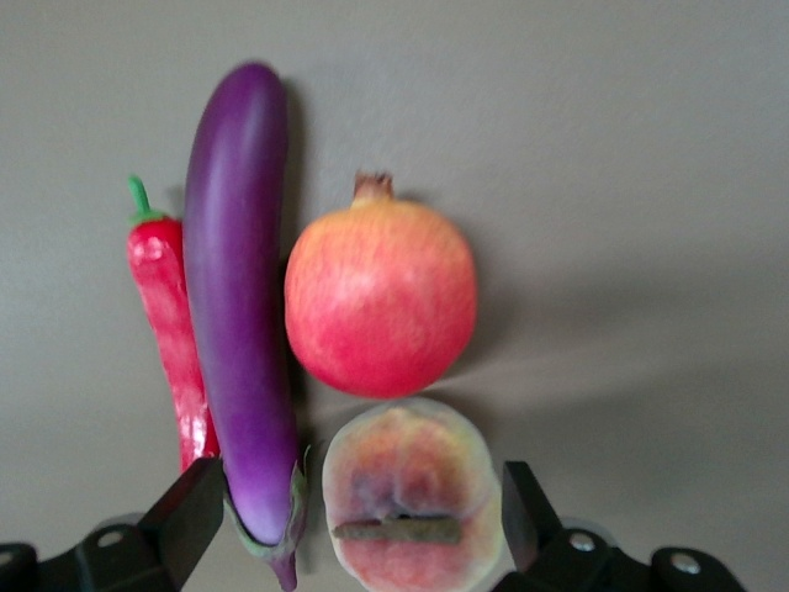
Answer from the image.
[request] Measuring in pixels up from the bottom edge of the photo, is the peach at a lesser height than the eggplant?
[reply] yes
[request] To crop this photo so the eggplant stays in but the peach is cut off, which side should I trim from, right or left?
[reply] right
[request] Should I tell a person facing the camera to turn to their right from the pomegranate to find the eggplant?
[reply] yes
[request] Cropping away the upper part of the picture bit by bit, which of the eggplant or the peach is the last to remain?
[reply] the peach
